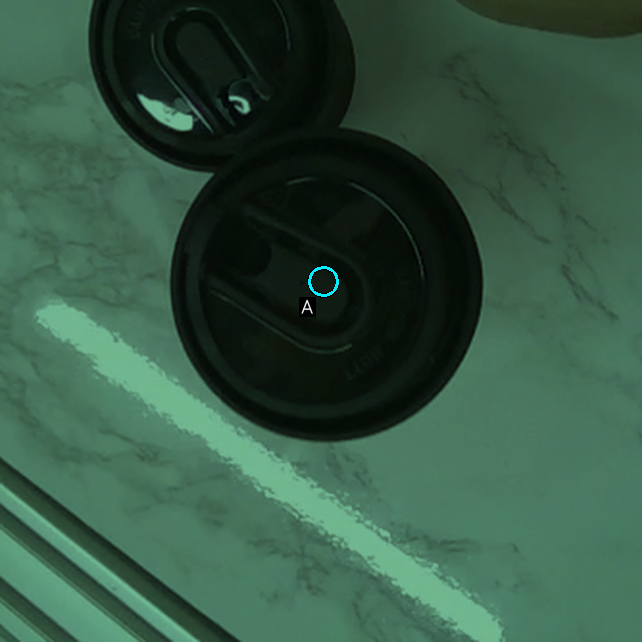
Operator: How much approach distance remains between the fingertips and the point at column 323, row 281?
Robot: 108 millimetres
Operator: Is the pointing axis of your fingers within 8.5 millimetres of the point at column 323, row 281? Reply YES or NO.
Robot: NO
